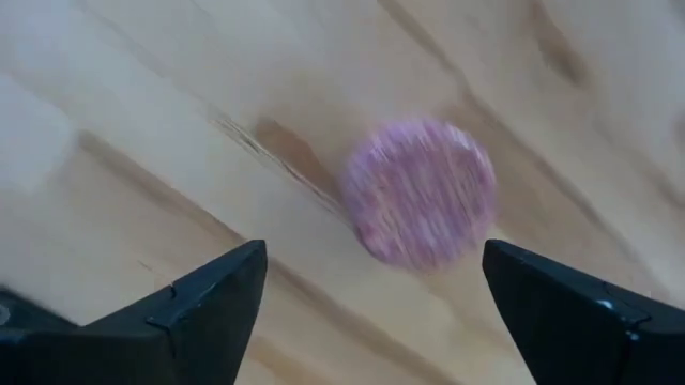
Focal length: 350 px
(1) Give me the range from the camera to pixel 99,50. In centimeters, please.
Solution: 14.6 cm
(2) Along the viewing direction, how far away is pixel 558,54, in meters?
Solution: 0.167 m
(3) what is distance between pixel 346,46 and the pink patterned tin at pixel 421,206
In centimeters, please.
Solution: 8.0 cm
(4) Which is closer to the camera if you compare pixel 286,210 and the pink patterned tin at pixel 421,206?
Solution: The pink patterned tin at pixel 421,206
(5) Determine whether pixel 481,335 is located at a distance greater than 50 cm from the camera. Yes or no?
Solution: No
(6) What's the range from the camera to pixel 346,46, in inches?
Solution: 6.1 in
